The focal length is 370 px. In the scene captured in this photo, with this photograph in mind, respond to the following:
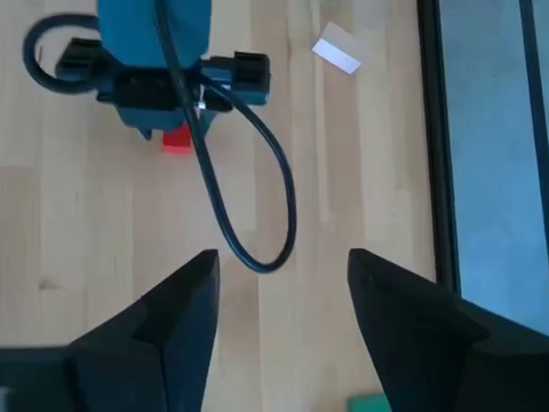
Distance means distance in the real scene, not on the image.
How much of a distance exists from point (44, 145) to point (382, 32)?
45.3 cm

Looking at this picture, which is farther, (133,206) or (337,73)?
(337,73)

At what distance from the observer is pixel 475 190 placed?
1.571 metres

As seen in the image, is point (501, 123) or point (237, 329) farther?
point (501, 123)

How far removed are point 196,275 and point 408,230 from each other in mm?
464

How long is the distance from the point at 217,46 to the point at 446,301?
1.446 ft

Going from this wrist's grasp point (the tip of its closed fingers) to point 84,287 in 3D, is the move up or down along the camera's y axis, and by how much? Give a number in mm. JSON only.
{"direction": "down", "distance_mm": 70}

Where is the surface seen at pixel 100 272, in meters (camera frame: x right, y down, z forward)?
(-0.190, 0.073, 0.388)

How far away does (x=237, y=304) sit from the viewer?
1.413 ft

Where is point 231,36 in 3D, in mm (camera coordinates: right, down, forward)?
(-54, -210, 452)

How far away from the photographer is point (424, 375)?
2.79 inches

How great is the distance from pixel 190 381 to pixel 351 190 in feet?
1.391

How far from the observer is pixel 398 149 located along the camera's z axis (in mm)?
509

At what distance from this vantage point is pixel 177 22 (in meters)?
0.200

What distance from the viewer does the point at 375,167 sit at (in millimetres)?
497

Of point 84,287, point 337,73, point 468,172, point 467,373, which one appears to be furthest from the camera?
point 468,172

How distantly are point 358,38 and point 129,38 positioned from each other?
38.2cm

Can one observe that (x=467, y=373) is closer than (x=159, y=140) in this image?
Yes

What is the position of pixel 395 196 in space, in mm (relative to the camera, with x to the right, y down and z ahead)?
(158, -13, 502)

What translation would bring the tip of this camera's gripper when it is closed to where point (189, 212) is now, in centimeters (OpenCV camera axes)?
(-10.1, -1.1, 31.2)

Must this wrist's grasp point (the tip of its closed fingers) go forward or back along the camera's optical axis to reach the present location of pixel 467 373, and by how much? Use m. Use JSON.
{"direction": "back", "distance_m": 0.050}

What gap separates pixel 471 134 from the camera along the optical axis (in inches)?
62.41

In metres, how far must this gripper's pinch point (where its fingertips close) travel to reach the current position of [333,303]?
0.378

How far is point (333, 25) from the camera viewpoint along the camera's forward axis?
1.516 feet

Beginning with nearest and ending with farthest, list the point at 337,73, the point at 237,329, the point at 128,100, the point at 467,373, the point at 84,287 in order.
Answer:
the point at 467,373 → the point at 128,100 → the point at 84,287 → the point at 237,329 → the point at 337,73

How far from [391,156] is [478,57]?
143.9 centimetres

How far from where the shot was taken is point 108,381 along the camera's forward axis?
43mm
